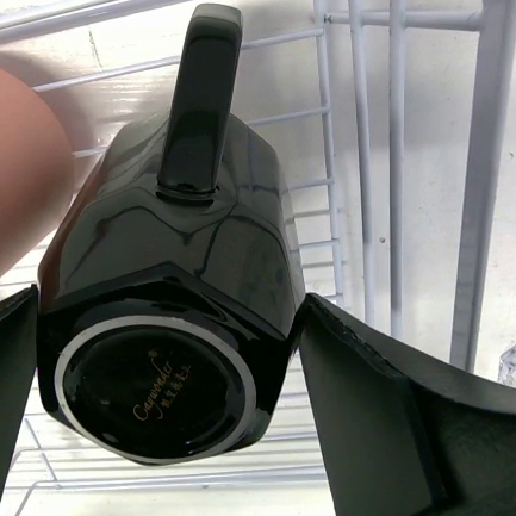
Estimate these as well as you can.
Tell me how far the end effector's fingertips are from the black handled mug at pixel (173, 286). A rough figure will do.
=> Roughly 5 centimetres.
